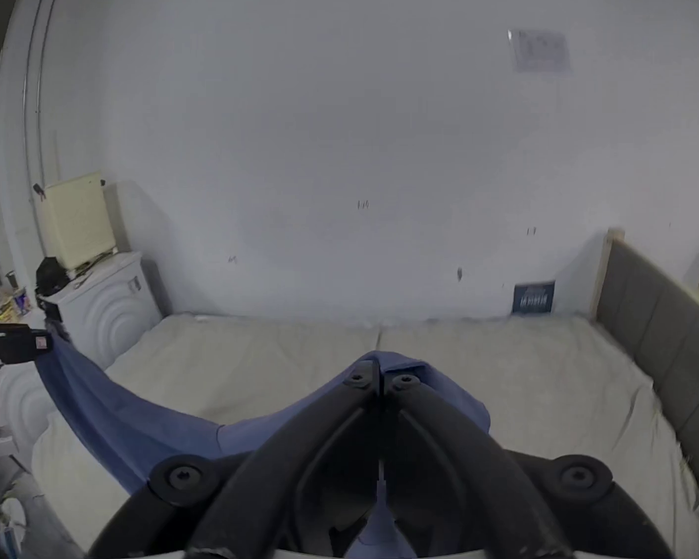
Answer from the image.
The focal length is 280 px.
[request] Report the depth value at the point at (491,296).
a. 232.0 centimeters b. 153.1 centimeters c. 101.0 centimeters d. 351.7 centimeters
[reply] c. 101.0 centimeters
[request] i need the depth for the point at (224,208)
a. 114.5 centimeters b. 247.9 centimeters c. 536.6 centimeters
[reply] a. 114.5 centimeters
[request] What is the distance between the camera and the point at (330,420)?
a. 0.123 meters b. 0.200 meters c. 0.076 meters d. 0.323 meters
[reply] c. 0.076 meters
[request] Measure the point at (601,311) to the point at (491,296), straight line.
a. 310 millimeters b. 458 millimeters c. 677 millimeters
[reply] b. 458 millimeters
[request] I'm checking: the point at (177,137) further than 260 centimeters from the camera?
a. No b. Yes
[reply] a. No
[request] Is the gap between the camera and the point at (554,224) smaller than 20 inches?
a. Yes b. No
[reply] b. No
